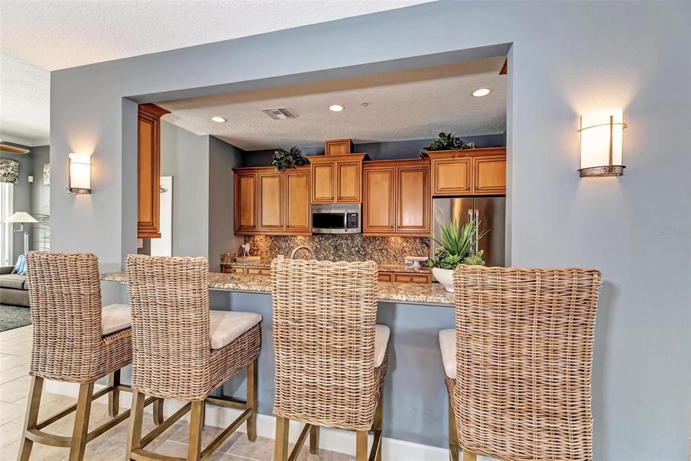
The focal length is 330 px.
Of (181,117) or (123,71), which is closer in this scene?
(123,71)

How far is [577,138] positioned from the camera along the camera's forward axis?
63.4 inches

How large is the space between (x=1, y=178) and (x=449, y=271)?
24.9 feet

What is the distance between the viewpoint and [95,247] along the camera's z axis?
2.50 m

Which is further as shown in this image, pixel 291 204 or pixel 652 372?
pixel 291 204

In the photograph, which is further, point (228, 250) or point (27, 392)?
point (228, 250)

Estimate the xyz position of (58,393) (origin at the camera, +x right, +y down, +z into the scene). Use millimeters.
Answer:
(-2254, 1282, 2607)

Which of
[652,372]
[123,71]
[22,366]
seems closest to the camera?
[652,372]

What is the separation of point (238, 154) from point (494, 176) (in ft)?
11.8

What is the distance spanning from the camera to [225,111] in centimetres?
336

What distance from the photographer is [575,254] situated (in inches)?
63.7

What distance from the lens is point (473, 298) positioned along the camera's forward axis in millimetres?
1155

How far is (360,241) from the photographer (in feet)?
16.0

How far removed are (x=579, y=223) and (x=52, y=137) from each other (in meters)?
3.62

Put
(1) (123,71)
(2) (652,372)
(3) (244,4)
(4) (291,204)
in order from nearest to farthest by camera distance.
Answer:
(2) (652,372) → (3) (244,4) → (1) (123,71) → (4) (291,204)

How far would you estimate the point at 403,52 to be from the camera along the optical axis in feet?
6.09

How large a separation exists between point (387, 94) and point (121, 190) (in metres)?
2.26

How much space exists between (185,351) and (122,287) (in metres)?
1.36

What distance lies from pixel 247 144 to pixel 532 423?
4.65m

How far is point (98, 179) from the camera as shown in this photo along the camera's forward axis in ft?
8.16

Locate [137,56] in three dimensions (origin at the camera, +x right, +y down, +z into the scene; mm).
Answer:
(-1495, -1250, 2385)

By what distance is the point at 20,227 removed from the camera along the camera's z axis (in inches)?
237

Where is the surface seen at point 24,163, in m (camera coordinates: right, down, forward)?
(-5.77, -1.20, 5.97)
